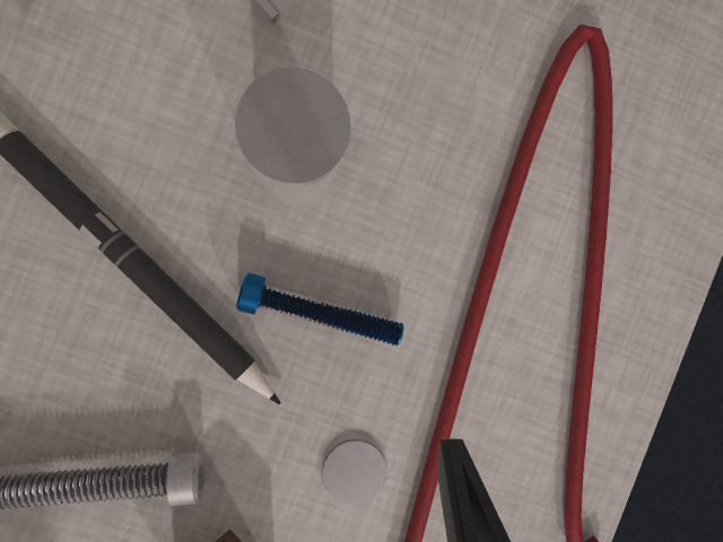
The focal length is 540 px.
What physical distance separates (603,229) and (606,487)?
0.299 feet

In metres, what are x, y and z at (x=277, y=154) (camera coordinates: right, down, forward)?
(-0.018, -0.025, 0.116)

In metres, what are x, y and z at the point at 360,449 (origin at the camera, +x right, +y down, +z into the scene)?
(0.000, 0.059, 0.177)

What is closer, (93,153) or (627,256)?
(93,153)

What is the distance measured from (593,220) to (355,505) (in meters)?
0.125

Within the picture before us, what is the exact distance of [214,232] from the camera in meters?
0.172

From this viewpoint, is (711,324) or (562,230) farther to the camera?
(711,324)

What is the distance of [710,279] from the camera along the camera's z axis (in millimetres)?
191

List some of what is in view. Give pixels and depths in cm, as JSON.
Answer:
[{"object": "bolt", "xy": [322, 312], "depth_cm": 16.8}, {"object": "coin", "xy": [354, 472], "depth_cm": 17.8}, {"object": "pen", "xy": [130, 258], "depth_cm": 16.1}, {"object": "cylinder", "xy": [293, 133], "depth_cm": 11.6}]

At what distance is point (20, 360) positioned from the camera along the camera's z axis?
0.547 feet

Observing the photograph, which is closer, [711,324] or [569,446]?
[569,446]

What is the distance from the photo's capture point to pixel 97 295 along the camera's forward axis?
0.553 feet

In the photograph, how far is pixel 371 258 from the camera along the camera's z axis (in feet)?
0.582

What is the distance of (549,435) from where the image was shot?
187 millimetres

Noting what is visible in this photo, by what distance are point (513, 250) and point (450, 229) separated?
0.076ft

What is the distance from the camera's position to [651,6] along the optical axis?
0.607 ft

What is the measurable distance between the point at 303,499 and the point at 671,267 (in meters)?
0.151

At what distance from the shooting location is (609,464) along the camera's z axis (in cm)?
19.0
